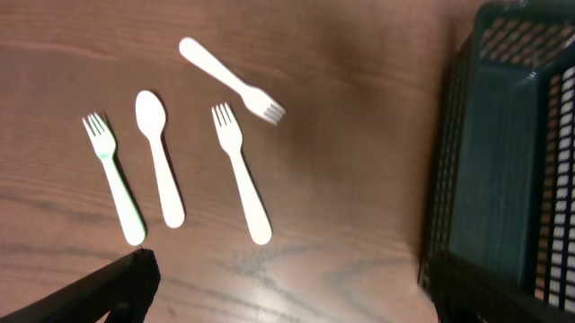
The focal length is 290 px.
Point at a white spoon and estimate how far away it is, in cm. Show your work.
Pixel: (150, 113)
Edge pixels: (146, 91), (172, 227)
Size in the image = √((172 − 146)² + (227 − 91)²) = 138 px
Actual size ≈ 16.6 cm
Depth = focal length × actual size / size in the image = 290 × 16.6 / 138 = 34.9 cm
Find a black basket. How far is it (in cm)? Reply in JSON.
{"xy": [496, 223], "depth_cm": 30.6}
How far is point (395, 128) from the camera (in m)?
0.332
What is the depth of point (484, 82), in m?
0.329
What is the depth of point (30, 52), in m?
0.372
